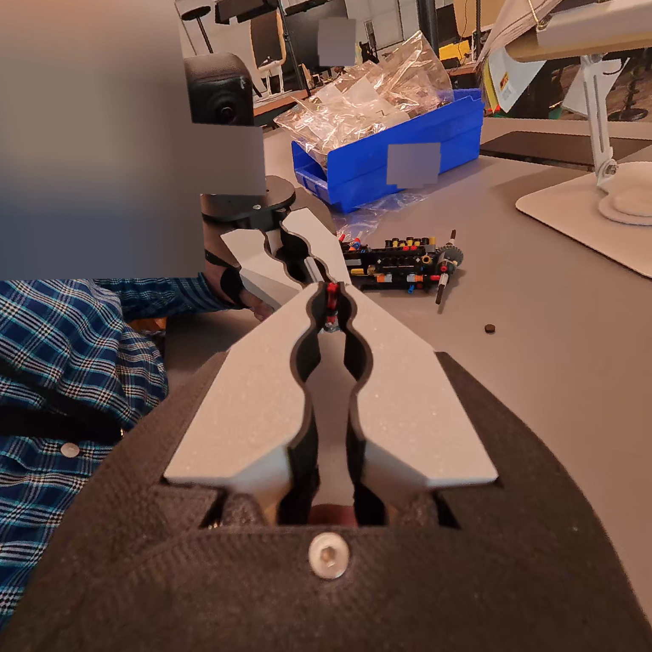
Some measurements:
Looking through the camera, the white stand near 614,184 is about 0.382 metres away.
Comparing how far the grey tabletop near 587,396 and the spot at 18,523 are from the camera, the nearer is the spot at 18,523.
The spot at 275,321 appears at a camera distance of 0.108 metres.
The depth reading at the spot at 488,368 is 0.253 metres.
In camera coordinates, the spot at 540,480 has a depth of 0.063 metres.
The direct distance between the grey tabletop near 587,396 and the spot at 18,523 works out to 0.332 metres.
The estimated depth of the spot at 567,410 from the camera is 0.212 metres.
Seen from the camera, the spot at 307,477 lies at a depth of 0.229 metres.
